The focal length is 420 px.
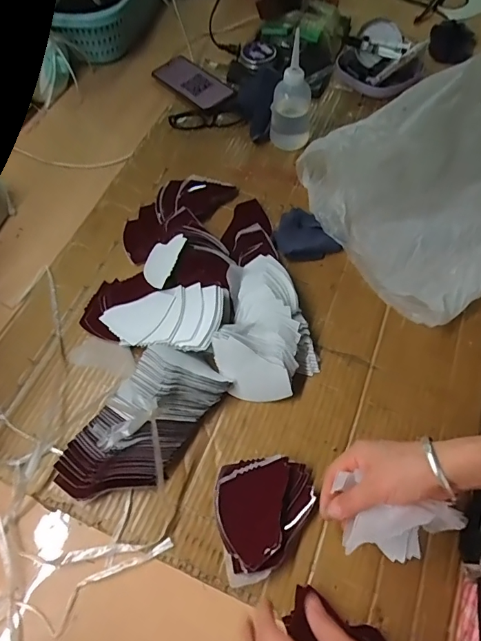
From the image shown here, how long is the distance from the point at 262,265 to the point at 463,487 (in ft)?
1.098

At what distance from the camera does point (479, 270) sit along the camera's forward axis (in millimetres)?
552

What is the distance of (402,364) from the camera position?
53.2 centimetres

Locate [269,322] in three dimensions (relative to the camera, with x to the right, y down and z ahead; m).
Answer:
(0.034, 0.002, 0.506)

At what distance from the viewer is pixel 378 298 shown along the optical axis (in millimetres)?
572

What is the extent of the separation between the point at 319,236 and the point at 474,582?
1.415 ft

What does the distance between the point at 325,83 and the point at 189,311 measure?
0.570 metres

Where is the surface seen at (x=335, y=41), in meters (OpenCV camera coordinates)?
(0.178, -0.519, 0.791)

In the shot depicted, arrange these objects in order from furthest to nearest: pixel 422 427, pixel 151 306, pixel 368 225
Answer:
pixel 368 225 → pixel 151 306 → pixel 422 427

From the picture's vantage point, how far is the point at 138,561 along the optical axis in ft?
1.437

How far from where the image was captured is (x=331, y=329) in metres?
0.557

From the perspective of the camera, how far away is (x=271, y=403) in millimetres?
510

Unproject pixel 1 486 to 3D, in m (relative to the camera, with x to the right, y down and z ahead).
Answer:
(-0.271, 0.189, 0.481)

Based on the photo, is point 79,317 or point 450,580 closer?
point 450,580

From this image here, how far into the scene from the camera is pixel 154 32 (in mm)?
833

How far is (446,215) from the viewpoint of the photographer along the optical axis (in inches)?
23.40

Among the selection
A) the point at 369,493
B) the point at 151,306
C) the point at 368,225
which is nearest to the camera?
the point at 369,493

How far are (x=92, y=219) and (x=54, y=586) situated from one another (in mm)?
484

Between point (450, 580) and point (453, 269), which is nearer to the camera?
point (450, 580)

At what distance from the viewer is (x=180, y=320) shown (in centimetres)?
52.4

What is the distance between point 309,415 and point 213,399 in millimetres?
117

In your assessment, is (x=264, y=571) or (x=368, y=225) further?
(x=368, y=225)

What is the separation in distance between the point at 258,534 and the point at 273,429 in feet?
0.377
